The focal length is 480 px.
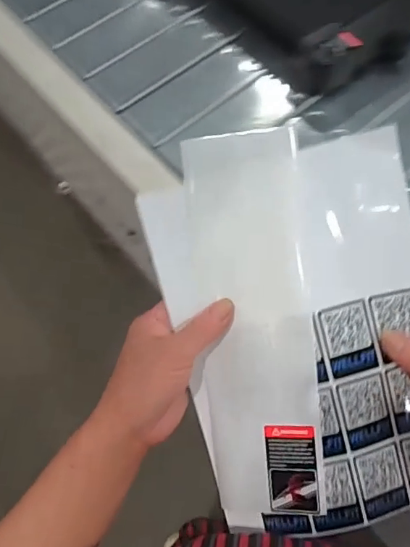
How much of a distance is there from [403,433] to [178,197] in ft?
0.755

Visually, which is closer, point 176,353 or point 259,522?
point 176,353

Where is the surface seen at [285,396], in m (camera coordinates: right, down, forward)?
(0.056, 0.086, 0.329)

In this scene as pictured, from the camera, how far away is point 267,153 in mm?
321

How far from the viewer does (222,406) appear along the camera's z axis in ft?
1.123

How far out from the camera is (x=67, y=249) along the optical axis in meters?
1.920

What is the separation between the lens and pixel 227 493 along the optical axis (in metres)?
0.352

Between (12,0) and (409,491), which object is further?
(12,0)

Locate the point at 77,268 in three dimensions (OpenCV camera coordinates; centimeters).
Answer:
(-51.6, -2.0, 193.7)

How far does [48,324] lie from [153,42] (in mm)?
1379

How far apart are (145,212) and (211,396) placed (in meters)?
0.139

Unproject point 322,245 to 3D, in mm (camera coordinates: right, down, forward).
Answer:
(80, -19, 323)

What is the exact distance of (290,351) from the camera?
12.90 inches

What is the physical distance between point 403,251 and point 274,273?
8.6 cm

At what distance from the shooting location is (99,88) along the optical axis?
848 mm

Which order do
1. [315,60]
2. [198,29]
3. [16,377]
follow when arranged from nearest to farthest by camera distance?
[315,60], [198,29], [16,377]

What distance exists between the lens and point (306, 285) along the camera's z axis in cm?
32.5

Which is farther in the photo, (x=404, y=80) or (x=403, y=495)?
(x=404, y=80)

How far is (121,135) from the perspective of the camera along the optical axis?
0.786 meters

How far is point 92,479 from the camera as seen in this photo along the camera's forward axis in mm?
298

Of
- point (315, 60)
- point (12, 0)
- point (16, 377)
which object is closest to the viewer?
point (315, 60)

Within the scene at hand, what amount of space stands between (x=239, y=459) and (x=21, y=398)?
5.888 ft

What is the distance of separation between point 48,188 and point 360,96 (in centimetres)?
133.9
